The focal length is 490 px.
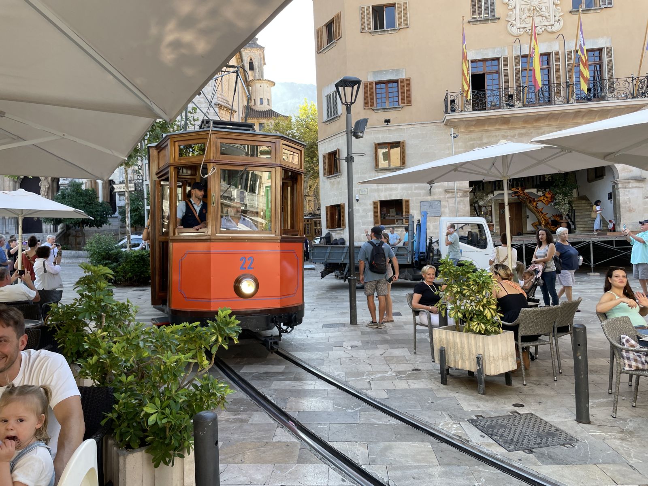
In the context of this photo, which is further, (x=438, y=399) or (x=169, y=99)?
(x=438, y=399)

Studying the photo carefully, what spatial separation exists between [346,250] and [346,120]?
20.6 ft

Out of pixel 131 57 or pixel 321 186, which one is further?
pixel 321 186

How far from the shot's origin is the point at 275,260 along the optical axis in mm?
6277

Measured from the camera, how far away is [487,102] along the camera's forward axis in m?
21.5

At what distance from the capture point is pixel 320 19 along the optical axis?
24.5m

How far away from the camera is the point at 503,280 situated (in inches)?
229

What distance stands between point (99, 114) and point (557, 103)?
21320 millimetres

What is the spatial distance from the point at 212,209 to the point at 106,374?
140 inches

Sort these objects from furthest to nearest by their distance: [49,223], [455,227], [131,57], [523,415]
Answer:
1. [49,223]
2. [455,227]
3. [523,415]
4. [131,57]

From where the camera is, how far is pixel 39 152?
4910mm

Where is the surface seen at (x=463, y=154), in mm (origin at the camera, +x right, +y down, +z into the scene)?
(2054, -1306, 7273)

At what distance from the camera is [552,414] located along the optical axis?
4.40 metres

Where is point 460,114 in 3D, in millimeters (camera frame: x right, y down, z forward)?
(5800, -5456, 20906)

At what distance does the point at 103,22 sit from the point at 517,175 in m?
7.02

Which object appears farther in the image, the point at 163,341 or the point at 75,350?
the point at 75,350

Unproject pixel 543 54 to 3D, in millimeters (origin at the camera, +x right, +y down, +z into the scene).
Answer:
(9685, -8311, 21719)

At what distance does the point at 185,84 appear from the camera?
289 cm

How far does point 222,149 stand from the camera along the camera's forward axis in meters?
6.16

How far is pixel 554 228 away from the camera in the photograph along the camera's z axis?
78.8 ft

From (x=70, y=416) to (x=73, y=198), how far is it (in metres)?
37.0

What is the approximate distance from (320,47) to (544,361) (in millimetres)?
21557

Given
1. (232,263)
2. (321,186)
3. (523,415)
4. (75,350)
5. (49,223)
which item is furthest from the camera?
(49,223)
